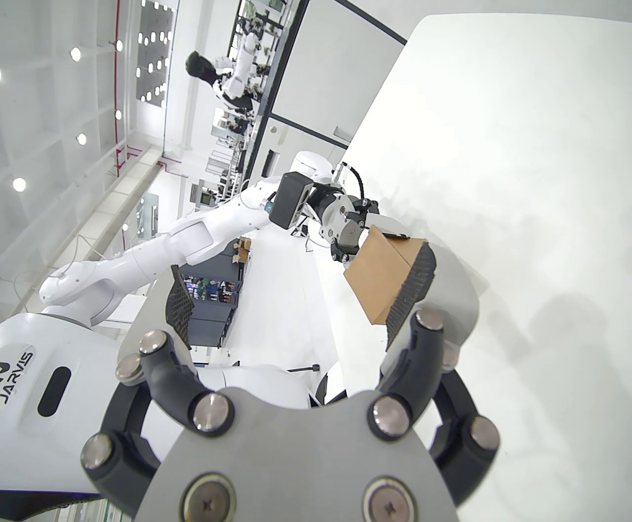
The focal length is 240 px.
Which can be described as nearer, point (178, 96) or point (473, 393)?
point (473, 393)

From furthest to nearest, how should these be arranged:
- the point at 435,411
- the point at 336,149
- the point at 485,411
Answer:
the point at 336,149 → the point at 435,411 → the point at 485,411

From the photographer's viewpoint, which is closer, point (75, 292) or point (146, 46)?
point (75, 292)

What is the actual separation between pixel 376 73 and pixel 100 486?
97.8cm

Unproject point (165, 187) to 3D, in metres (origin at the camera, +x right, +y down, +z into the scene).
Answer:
(-3.708, -1.641, 6.014)

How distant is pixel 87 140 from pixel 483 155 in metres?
6.697

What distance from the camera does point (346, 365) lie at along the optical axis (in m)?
0.464

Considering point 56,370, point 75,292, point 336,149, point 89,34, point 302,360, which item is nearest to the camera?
point 56,370

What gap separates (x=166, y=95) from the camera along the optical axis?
18.112 feet

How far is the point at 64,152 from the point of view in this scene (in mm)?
4049

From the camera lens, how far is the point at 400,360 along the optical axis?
70mm

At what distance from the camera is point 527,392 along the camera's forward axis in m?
0.206

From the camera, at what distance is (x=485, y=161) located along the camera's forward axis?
29.7 cm

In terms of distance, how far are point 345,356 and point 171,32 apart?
7397mm

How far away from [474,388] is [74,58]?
21.310 feet

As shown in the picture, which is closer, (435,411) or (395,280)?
(395,280)

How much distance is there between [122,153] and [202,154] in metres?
1.899

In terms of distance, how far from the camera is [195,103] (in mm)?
5568

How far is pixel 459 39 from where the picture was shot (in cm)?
37.0

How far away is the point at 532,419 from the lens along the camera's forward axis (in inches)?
7.71

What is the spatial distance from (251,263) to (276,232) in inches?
50.77

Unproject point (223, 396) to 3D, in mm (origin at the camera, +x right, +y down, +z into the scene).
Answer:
(-22, 38, 61)

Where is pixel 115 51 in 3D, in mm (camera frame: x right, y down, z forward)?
(-4026, -4142, 4495)
